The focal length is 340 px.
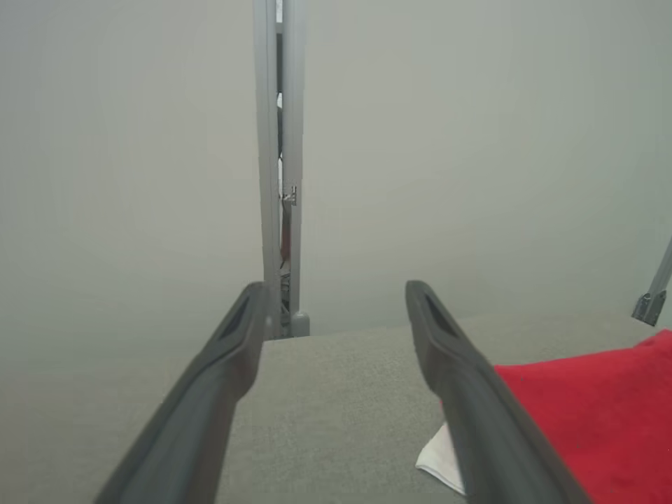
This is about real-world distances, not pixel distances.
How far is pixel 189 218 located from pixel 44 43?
0.948 feet

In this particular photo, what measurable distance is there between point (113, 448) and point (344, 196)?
493 mm

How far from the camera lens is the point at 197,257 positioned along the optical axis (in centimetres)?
59.8

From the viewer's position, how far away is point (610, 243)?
80.3 centimetres

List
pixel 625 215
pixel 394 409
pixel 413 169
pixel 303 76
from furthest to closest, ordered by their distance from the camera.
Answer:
pixel 625 215, pixel 413 169, pixel 303 76, pixel 394 409

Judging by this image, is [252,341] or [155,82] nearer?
[252,341]

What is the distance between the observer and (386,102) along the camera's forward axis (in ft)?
1.93

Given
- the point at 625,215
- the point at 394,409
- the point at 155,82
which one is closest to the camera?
the point at 394,409

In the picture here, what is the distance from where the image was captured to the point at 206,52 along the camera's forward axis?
0.50 m

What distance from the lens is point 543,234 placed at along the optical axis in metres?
0.75

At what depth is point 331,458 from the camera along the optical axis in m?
0.25

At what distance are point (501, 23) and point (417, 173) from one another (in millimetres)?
282

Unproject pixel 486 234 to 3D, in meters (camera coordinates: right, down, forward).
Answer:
(0.319, -0.038, 0.723)

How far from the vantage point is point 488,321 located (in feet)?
1.59

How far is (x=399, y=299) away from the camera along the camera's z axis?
0.74 m

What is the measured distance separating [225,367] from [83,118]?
57.0cm

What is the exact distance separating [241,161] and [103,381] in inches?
14.46

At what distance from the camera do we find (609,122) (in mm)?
685

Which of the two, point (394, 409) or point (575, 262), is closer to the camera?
point (394, 409)

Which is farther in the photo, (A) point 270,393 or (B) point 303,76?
(B) point 303,76

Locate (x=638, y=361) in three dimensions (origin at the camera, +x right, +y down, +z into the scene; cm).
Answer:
(20.6, 7.5, 22.0)

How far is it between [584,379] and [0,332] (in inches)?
31.90

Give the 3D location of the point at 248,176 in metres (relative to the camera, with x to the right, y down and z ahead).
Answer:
(-0.144, -0.124, 0.573)
